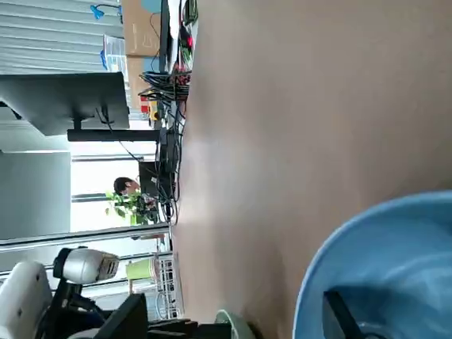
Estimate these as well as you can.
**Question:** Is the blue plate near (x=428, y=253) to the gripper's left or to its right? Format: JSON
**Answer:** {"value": "right"}

